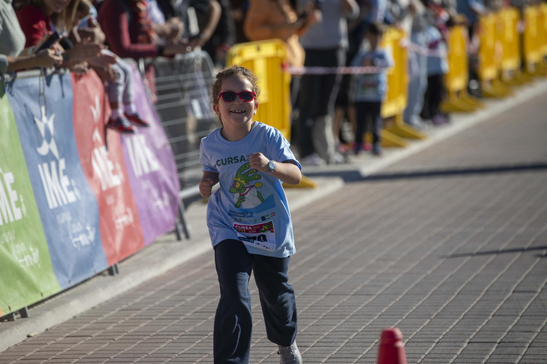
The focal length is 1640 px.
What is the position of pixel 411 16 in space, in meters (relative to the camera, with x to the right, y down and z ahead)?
(2.37, -2.85, 28.19)

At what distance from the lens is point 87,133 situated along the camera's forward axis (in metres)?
12.6

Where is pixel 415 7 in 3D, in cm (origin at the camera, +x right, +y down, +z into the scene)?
(238, -292, 2748)

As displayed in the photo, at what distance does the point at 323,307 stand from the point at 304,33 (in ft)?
37.6

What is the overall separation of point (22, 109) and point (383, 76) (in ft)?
43.5

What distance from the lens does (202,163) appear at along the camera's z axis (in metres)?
8.43

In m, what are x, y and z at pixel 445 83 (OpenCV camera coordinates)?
(3.44, -1.97, 32.81)

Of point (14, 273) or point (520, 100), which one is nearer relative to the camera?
point (14, 273)

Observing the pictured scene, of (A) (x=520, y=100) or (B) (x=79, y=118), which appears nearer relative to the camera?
(B) (x=79, y=118)

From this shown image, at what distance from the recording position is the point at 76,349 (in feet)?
32.4

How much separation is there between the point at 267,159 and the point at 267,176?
0.51 metres

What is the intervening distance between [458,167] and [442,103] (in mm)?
8435

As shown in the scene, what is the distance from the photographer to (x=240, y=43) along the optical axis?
90.3 feet

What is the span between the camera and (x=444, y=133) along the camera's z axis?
2892 centimetres

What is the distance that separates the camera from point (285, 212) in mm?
8203

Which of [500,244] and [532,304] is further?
[500,244]

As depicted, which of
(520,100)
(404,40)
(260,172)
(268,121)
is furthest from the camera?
(520,100)

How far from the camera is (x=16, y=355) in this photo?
973cm

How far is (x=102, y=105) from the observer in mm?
13180

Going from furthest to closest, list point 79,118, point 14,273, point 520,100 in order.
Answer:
point 520,100 → point 79,118 → point 14,273

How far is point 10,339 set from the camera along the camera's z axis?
10.1 meters

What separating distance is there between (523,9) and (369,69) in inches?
840

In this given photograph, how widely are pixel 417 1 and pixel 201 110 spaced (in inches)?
460
